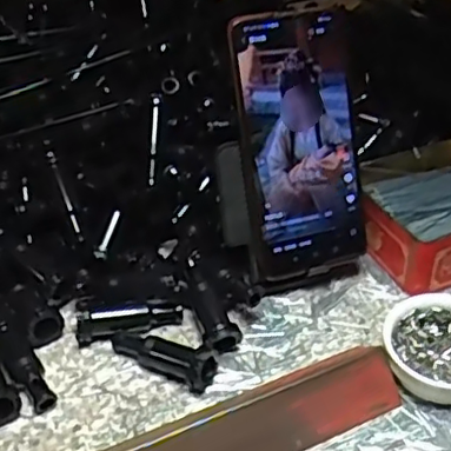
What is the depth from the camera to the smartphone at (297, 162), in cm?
46.4
